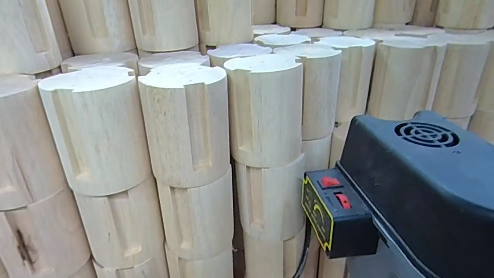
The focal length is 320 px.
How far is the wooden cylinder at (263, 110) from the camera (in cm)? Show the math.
Edges: (264, 54), (264, 167)
Physical span ≈ 11.9 cm
Span in the image = 167 − 54 = 113 px
Distance from the camera = focal length × physical span ÷ span in the image = 320 × 11.9 ÷ 113 = 33.7 cm
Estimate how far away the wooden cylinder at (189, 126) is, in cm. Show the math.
Edges: (184, 64), (184, 188)
Physical span ≈ 12.0 cm
Span in the image = 188 − 64 = 124 px
Distance from the camera = focal length × physical span ÷ span in the image = 320 × 12.0 ÷ 124 = 31.0 cm
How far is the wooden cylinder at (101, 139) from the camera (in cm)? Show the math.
Edges: (84, 69), (110, 194)
Physical span ≈ 12.0 cm
Span in the image = √((110 − 84)² + (194 − 69)²) = 128 px
Distance from the camera = focal length × physical span ÷ span in the image = 320 × 12.0 ÷ 128 = 30.0 cm
